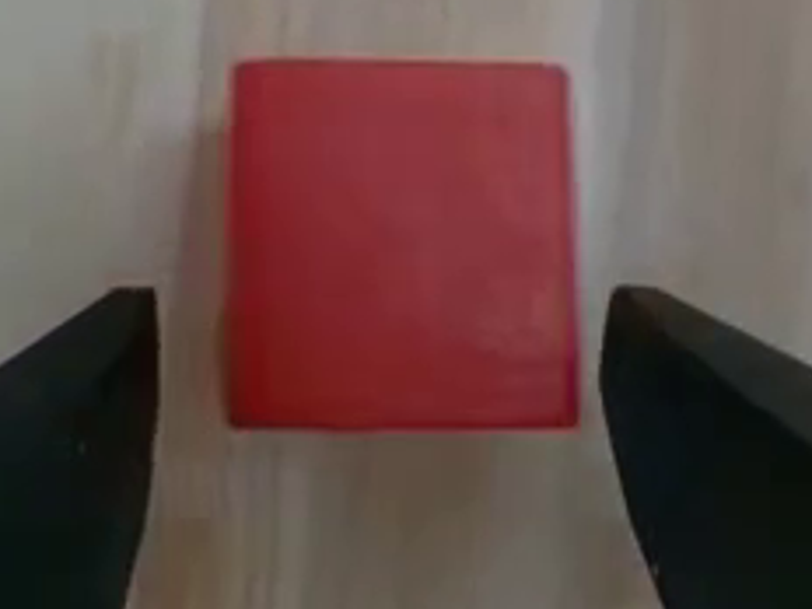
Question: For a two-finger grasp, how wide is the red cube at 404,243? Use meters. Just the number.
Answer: 0.029

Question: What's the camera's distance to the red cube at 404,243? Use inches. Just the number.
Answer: 3.7

